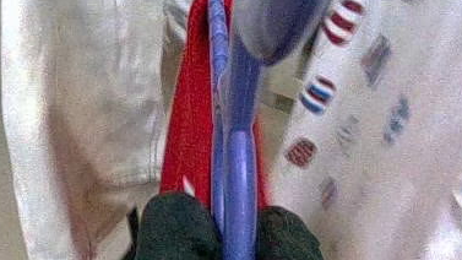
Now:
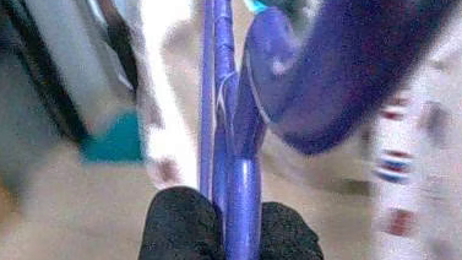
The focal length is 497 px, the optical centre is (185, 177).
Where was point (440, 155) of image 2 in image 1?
[368, 96]
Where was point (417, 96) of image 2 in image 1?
[369, 25]
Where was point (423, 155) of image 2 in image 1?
[352, 92]
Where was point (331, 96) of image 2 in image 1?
on the gripper
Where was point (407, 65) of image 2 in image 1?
on the gripper
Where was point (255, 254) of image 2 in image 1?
on the gripper
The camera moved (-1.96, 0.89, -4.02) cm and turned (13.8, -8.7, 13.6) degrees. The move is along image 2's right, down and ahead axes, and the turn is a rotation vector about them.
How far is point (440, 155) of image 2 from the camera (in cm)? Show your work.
Match in image 1: (368, 96)
Lens distortion: small
With the camera's turn undone = (368, 96) rotated by (-13.8, 8.7, -13.6) degrees = (442, 162)
Disparity in y = 162 − 155 = 7 px, too small to triangulate
Estimated depth ≈ 50.9 cm
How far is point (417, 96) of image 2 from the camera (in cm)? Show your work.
Match in image 1: (369, 25)
Lens distortion: small
With the camera's turn undone = (369, 25) rotated by (-13.8, 8.7, -13.6) degrees = (419, 95)
Disparity in x = 419 − 417 = 2 px, too small to triangulate
Estimated depth ≈ 51.3 cm
